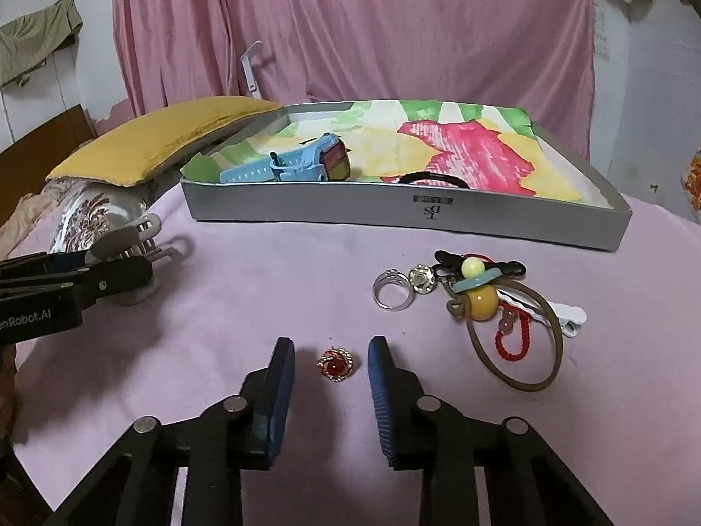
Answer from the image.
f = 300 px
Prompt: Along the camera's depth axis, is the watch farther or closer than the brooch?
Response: farther

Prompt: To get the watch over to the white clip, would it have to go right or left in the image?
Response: right

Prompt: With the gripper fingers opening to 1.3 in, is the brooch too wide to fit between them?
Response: no

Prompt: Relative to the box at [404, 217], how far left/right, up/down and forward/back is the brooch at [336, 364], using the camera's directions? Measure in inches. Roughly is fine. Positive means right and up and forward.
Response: [-2, -3, -2]

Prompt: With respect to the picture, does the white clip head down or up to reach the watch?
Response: up

